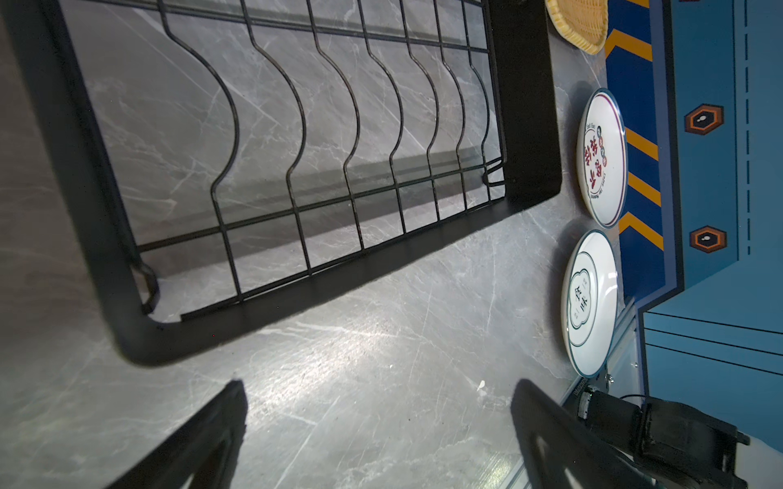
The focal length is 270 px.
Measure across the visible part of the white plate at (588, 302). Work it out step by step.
Physical size ≈ 20.8 cm
Opposite edges: (584, 376), (593, 230)
Apparent size = √((593 − 584)² + (376 − 230)²) = 146 px
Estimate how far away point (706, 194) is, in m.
0.481
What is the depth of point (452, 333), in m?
0.258
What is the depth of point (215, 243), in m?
0.146
